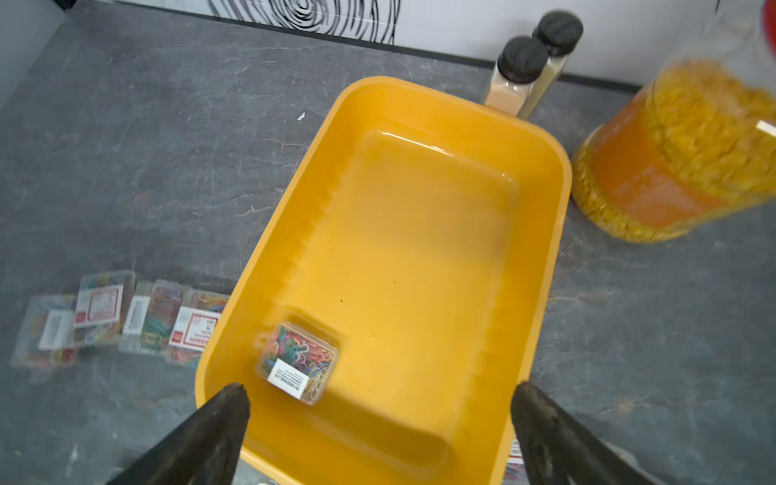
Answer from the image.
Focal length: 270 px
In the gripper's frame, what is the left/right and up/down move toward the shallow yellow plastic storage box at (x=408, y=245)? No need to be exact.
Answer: 3 cm to the right, then 5 cm down
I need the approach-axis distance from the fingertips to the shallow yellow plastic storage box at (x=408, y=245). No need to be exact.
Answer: approx. 22 cm
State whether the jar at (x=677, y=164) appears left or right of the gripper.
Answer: right
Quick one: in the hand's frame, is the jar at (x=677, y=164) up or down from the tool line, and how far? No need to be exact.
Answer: 4 cm up
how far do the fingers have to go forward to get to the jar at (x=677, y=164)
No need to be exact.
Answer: approx. 16 cm
